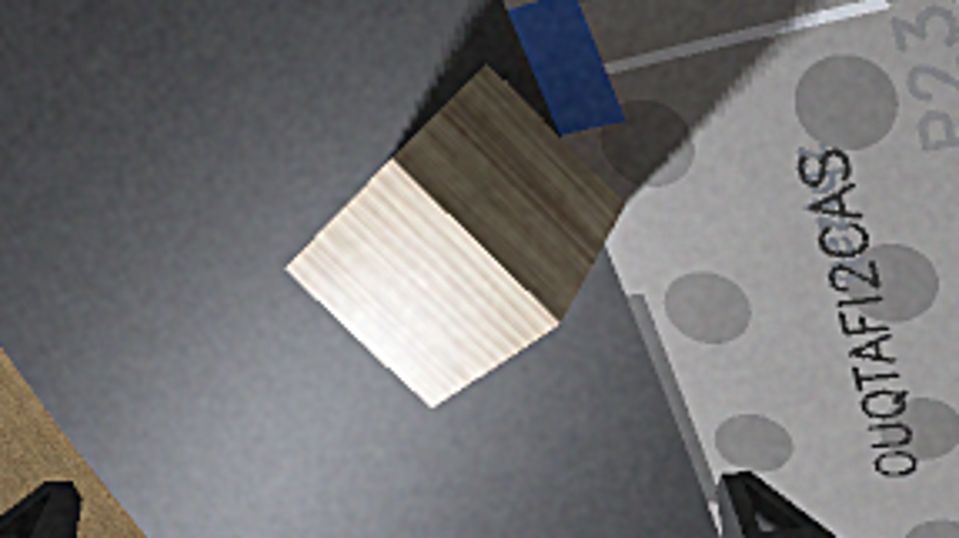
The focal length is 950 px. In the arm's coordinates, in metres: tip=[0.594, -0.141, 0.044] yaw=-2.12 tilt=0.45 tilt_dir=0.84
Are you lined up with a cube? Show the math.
Cube: at (462, 242)
Going straight down, the gripper lands at: (611, 150)
Offset right in the picture ≈ -0.014 m
Offset up in the picture ≈ 0.001 m
Picture right, in the arm's axes = (cos(yaw), sin(yaw)) = (cos(-2.12), sin(-2.12)) = (-0.522, -0.853)
Picture up, in the arm's axes = (-sin(yaw), cos(yaw)) = (0.853, -0.522)
Move = offset right · picture right + offset up · picture up = -0.014 · (-0.522, -0.853) + 0.001 · (0.853, -0.522) = (0.008, 0.011) m
Goal = tip + move = (0.594, -0.141) + (0.008, 0.011) = (0.602, -0.130) m
Distance to move = √(0.008² + 0.011²) = 0.014 m
Lined up (within 0.02 m)? 0.014 < 0.02, so yes
